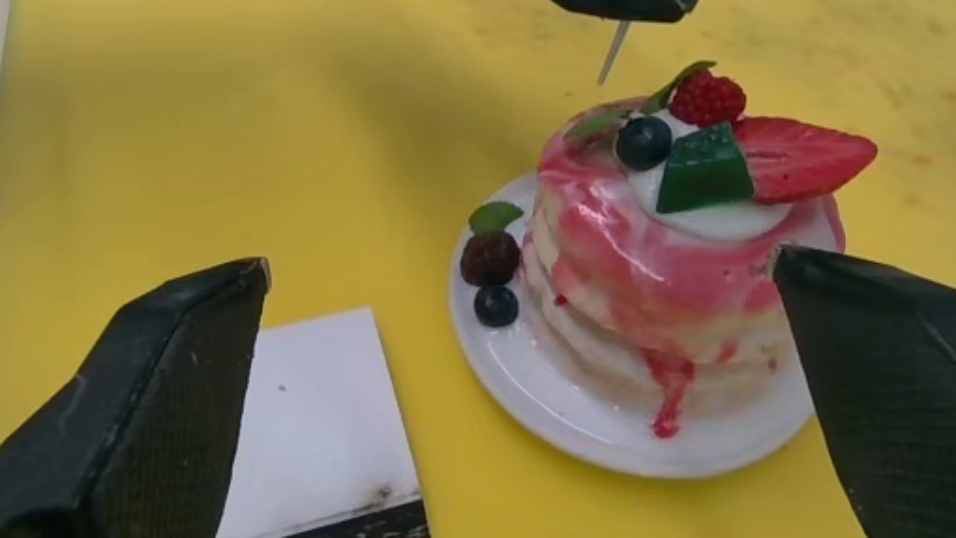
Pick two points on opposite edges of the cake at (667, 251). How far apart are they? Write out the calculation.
Real size ≈ 9.0 cm
Edge pixels: (600, 392), (743, 95)
Apparent size = √((743 − 600)² + (392 − 95)²) = 330 px
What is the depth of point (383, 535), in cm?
19.0
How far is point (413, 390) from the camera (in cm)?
22.3
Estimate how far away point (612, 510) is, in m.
0.202
